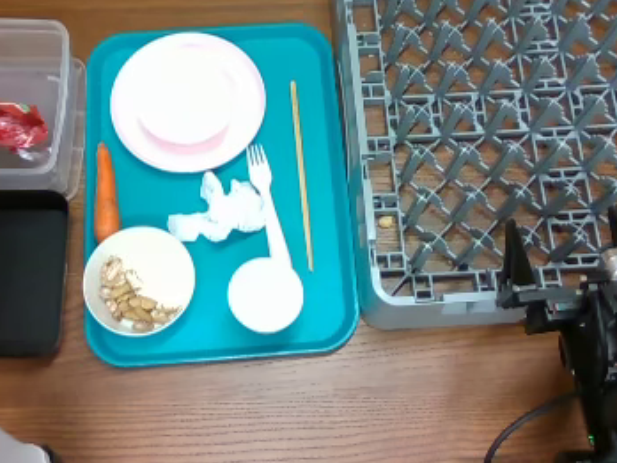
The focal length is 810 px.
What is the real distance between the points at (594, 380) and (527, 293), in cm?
8.8
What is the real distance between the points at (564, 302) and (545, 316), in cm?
2.1
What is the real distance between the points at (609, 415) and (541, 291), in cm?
11.1
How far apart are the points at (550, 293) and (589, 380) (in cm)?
7.7
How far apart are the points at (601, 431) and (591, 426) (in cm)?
1.2
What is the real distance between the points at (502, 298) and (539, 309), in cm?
4.4
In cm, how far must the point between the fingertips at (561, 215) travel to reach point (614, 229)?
5.1
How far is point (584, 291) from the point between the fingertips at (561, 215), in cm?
8.8
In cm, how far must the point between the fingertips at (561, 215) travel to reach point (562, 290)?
8.8
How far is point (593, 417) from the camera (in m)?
0.668
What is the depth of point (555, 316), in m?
0.682
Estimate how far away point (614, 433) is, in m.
0.652
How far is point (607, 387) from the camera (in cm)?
64.2
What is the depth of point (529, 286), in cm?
69.2
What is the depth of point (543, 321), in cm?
69.2
